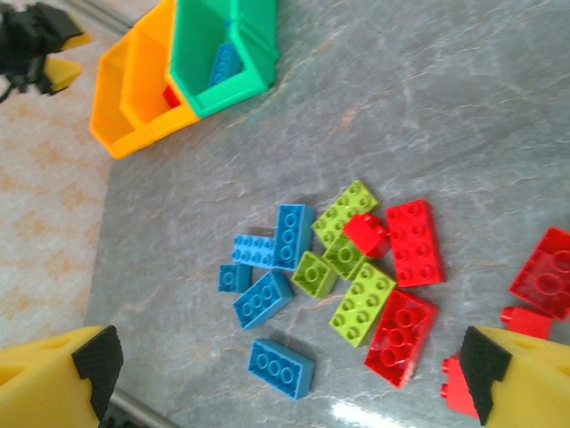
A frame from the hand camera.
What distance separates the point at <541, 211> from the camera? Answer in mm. Depth: 234 millimetres.
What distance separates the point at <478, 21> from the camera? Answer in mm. Depth: 283 millimetres.
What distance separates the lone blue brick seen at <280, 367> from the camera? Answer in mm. Depth: 323 millimetres.
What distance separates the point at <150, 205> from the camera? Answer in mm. Depth: 568 millimetres.
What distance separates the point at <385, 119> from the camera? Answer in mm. Depth: 322 millimetres.
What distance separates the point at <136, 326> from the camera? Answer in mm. Depth: 531 millimetres.
